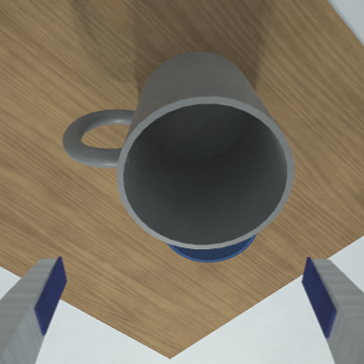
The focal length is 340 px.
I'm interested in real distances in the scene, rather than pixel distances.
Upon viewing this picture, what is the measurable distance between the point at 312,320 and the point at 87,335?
0.248 meters

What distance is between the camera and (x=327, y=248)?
0.310 metres

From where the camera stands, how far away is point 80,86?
233 millimetres

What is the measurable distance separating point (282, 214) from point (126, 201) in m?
0.172

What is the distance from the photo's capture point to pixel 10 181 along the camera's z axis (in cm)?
27.2

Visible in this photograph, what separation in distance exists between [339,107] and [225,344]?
0.285 metres

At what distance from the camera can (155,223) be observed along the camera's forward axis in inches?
6.92

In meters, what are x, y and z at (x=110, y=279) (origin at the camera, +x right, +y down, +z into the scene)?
(-0.071, 0.097, 0.331)

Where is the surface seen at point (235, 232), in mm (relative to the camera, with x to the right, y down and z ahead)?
(28, 26, 177)

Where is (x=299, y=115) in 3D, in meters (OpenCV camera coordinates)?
(0.084, -0.048, 0.245)

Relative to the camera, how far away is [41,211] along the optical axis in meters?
0.287

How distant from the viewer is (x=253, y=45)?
22.0cm

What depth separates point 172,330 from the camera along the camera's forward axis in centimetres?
37.1

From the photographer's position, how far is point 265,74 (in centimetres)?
23.0

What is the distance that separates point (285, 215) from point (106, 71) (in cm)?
18.5

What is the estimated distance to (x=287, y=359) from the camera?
15.76 inches
